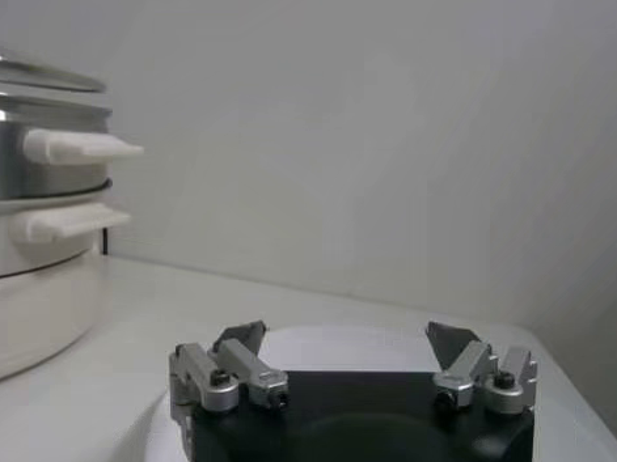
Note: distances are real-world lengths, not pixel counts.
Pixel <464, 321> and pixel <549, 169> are 23 cm apart.
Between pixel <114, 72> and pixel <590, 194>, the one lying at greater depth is pixel <114, 72>.
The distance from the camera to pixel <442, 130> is 55 cm.
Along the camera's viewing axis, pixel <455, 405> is 14 cm out.
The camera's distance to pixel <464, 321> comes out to 58 cm.
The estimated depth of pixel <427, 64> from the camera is 54 cm.
